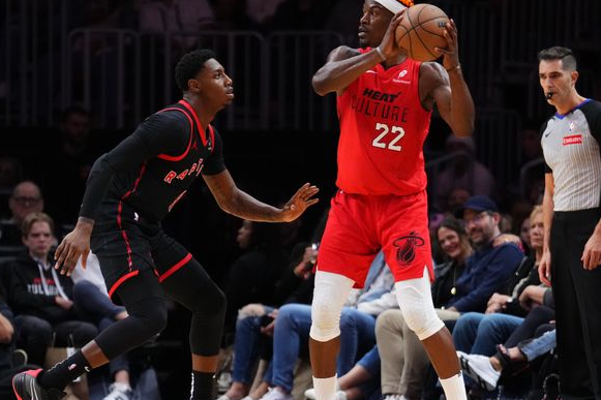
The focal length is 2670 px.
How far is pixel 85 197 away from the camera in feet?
37.8

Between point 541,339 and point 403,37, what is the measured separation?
4.69 metres

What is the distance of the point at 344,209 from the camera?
1208 cm

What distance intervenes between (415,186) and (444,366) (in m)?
0.82

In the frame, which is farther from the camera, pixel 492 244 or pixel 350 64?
pixel 492 244

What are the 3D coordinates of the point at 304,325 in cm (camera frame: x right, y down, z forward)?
(3, 87, 1867)

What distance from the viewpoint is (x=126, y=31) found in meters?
24.1

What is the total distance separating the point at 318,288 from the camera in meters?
12.0

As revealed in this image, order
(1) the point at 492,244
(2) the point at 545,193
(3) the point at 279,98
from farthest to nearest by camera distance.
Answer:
(3) the point at 279,98 → (1) the point at 492,244 → (2) the point at 545,193

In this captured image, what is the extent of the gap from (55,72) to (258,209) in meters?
12.2

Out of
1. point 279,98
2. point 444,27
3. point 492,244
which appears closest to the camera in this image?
point 444,27

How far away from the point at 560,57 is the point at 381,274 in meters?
5.99

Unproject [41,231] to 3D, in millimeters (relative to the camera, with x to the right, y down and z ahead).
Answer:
(-1896, 228, 19610)

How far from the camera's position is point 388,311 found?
1763cm

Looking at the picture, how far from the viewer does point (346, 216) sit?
12045 millimetres

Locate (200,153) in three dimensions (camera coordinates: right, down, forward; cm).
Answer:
(-46, -21, 1220)

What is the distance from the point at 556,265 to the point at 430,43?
2600 millimetres

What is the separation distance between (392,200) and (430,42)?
36.3 inches

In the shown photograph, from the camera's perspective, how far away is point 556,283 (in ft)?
44.9

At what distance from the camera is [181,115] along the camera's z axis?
12.0 m

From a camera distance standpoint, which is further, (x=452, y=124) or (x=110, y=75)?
(x=110, y=75)

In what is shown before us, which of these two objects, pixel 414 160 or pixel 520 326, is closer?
pixel 414 160

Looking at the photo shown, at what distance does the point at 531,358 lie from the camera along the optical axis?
51.8 ft
